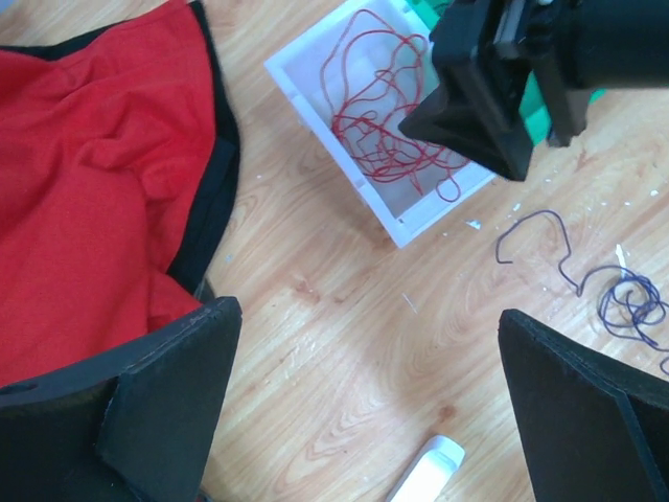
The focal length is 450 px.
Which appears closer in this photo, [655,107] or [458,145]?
[458,145]

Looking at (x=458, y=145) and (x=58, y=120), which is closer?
(x=458, y=145)

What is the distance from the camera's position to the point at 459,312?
1.331ft

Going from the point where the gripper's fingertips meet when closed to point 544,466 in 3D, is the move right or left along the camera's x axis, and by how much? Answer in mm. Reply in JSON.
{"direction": "right", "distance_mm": 39}

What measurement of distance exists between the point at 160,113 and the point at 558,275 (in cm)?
38.8

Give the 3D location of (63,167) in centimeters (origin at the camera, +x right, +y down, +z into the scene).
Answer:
(-23.8, -7.3, 41.4)

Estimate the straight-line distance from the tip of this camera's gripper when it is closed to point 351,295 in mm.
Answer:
272

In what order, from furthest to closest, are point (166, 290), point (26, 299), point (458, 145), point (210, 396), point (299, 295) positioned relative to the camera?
point (299, 295) > point (166, 290) > point (26, 299) > point (458, 145) > point (210, 396)

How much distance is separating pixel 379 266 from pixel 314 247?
6.4 cm

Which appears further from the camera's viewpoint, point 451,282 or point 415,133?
point 451,282

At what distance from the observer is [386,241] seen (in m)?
0.419

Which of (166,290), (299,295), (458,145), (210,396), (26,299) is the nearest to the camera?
(210,396)

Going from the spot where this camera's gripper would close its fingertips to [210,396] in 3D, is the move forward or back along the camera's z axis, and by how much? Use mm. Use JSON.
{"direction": "back", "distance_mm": 22}

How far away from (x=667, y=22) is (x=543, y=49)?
40mm

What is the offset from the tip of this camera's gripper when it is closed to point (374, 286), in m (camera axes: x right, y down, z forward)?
(0.027, 0.012, 0.269)

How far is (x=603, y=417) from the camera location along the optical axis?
0.252ft

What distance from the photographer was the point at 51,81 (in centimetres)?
43.2

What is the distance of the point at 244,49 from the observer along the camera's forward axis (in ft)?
1.473

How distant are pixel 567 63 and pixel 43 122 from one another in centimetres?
43.4

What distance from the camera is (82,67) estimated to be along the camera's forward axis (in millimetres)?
441

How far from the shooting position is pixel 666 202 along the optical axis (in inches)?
15.25

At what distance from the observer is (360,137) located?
42.5 cm

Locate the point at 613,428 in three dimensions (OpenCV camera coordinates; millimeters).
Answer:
(48, 31, 74)

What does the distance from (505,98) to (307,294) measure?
28.7 centimetres

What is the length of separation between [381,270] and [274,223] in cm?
11.0

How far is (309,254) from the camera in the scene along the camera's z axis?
1.401 feet

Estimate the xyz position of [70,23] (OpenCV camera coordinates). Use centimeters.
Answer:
(-26.5, -22.9, 47.4)
